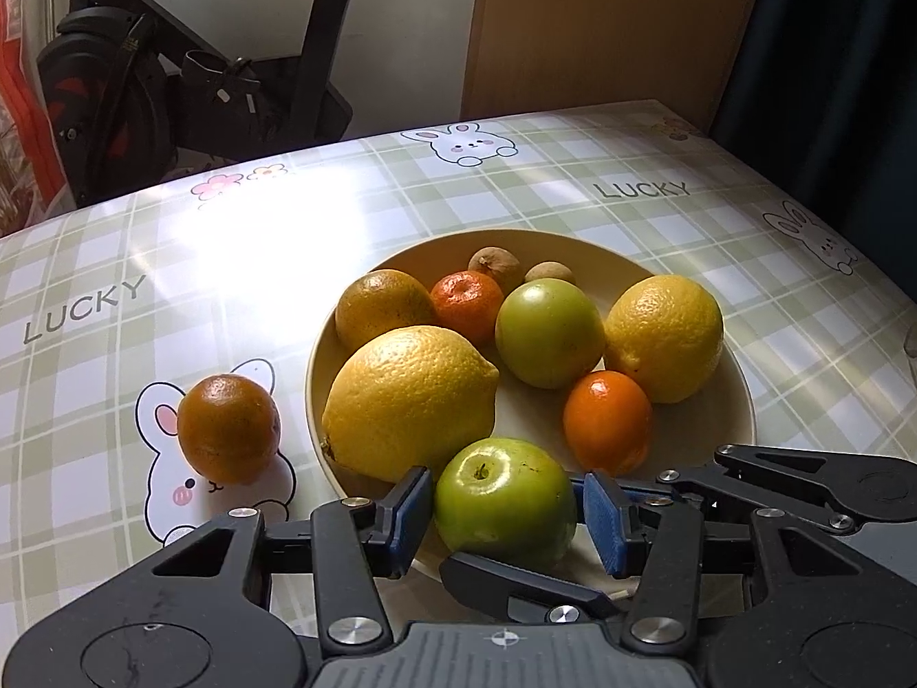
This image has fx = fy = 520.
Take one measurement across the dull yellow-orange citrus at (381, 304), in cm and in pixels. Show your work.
Actual size ≈ 4.2 cm
Edge pixels: (333, 321), (426, 289)
Size in the image = sqrt((426 - 333)^2 + (321 - 289)^2) = 98 px
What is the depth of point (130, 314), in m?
0.231
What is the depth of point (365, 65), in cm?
107.5
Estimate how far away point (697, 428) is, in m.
0.225
